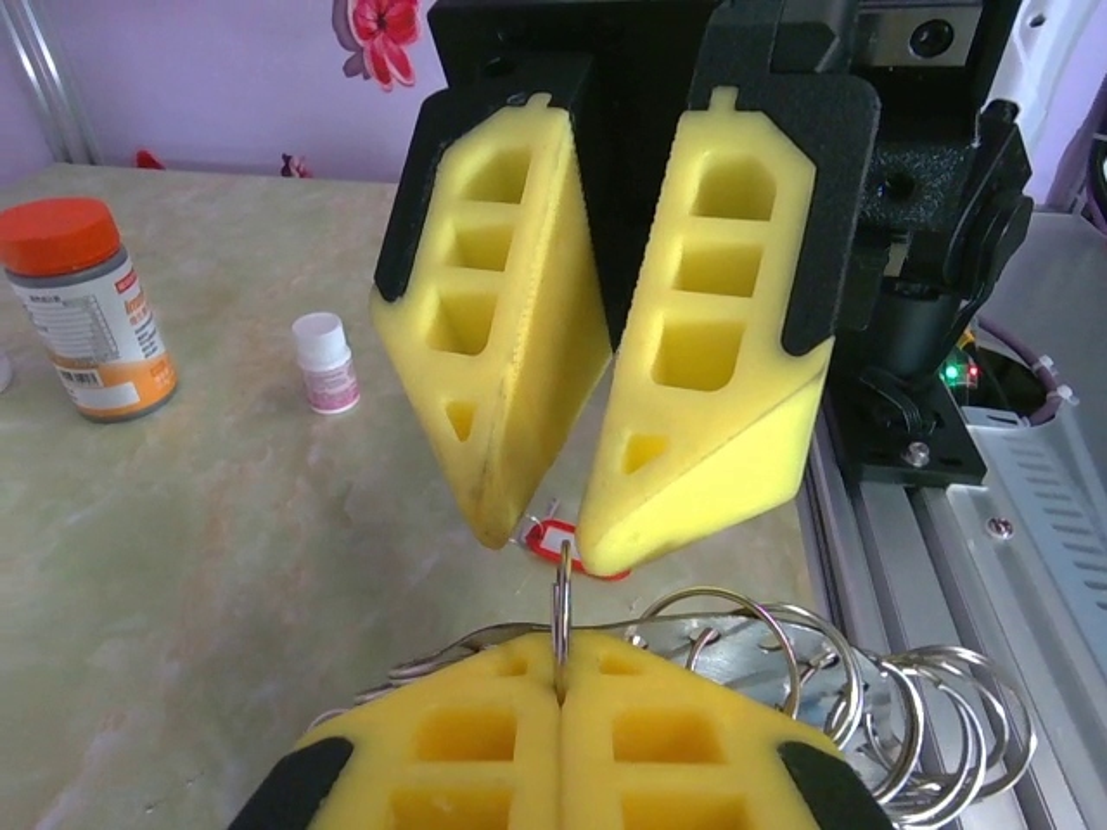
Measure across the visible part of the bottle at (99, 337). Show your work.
Real span ≈ 11.5 cm
Edges: (40, 201), (134, 417)
Apparent span = √((134 − 40)² + (417 − 201)²) = 236 px
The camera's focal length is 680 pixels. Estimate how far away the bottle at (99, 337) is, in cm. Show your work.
Depth = focal length × real span / apparent span = 680 × 11.5 / 236 = 33.1 cm
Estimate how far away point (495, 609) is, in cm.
28.1
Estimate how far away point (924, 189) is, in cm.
12.1
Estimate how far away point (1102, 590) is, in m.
0.29
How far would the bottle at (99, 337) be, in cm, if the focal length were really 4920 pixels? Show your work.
Depth = focal length × real span / apparent span = 4920 × 11.5 / 236 = 239.7 cm
